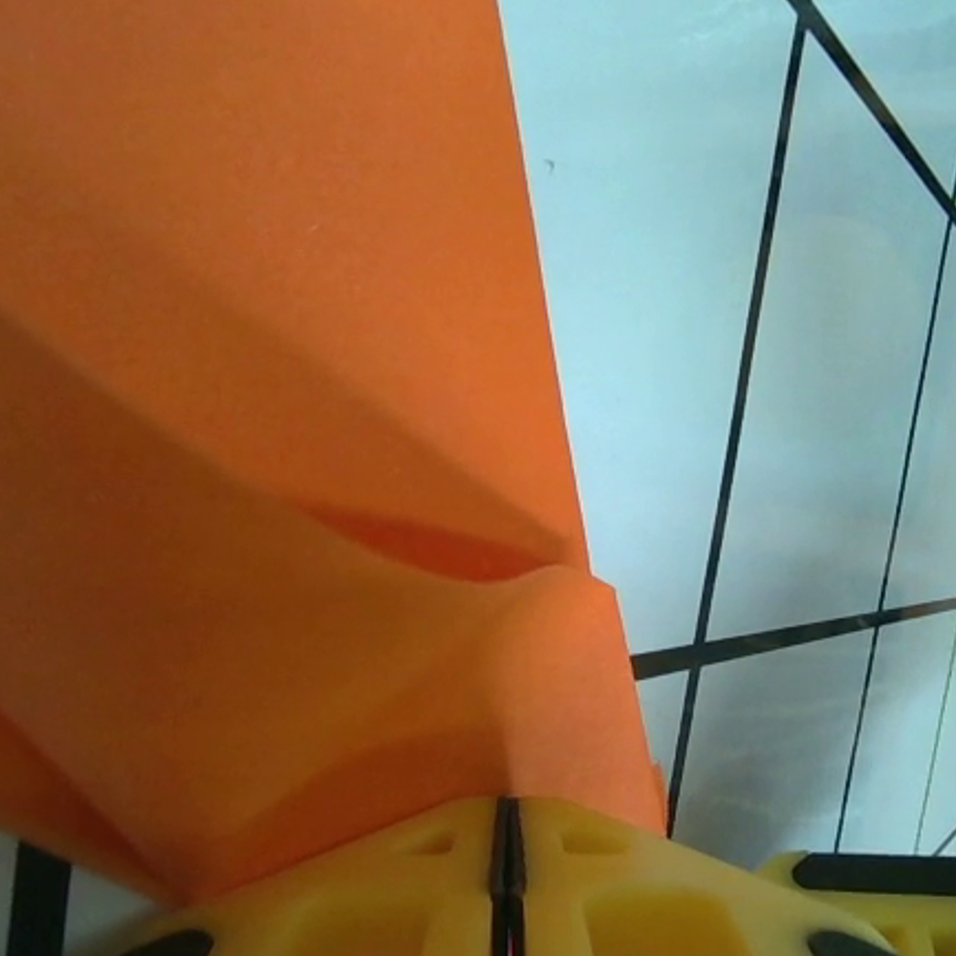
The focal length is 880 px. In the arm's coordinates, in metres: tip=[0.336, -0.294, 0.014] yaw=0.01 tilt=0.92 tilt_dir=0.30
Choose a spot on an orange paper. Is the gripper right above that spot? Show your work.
Orange paper: pixel (237, 425)
Spot straight below the gripper: (464, 815)
Error right in the image ≈ -0.027 m
Error up in the image ≈ 0.046 m
Image right, in the arm's axes = (cos(yaw), sin(yaw)) = (cos(0.01), sin(0.01)) = (1.000, 0.010)
Image up, in the arm's axes = (-sin(yaw), cos(yaw)) = (-0.010, 1.000)
Move = error right × image right + error up × image up = -0.027 × (1.000, 0.010) + 0.046 × (-0.010, 1.000) = (-0.027, 0.046) m
Target = tip + move = (0.336, -0.294) + (-0.027, 0.046) = (0.309, -0.248) m
Distance to move = √((-0.027)² + 0.046²) = 0.053 m
Lined up (within 0.02 m)? 0.053 ≥ 0.02, so no
